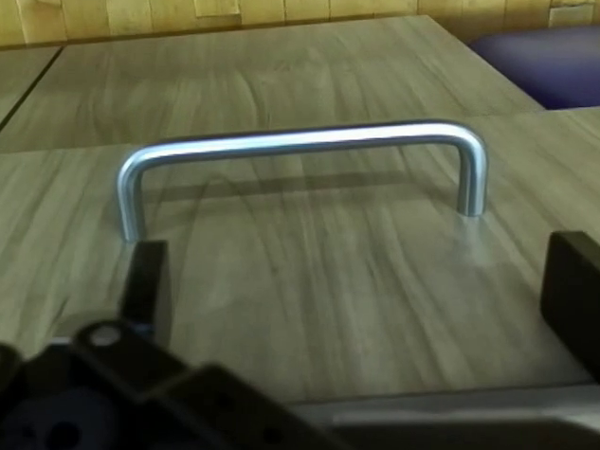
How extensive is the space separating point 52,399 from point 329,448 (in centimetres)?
5.0

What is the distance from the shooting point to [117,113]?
0.566 m

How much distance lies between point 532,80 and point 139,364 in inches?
23.98

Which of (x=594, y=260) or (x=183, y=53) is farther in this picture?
(x=183, y=53)

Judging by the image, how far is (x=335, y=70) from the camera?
2.173 feet

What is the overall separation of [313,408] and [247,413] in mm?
80

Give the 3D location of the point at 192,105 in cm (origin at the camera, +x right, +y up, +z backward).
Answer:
(-9.0, 10.1, -57.4)

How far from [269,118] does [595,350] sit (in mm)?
421

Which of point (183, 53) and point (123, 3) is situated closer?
point (183, 53)

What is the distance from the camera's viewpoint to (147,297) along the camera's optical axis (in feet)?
0.423

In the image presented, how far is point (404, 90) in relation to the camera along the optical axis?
608mm

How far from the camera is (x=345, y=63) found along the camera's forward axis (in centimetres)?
68.8

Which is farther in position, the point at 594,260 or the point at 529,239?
the point at 529,239

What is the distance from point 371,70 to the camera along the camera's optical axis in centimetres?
66.0

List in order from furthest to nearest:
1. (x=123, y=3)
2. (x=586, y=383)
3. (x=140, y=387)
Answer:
1. (x=123, y=3)
2. (x=586, y=383)
3. (x=140, y=387)

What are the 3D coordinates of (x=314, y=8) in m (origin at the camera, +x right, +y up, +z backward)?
(0.017, 0.283, -0.901)

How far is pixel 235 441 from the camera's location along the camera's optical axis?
8.6cm

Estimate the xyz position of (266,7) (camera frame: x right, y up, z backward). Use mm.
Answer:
(-44, 283, -891)

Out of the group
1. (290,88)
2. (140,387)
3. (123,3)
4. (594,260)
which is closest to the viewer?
(140,387)

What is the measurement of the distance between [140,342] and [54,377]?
0.015 meters

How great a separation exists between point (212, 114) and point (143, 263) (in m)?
0.425

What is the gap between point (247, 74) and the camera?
0.662 metres

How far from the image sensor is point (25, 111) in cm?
58.4
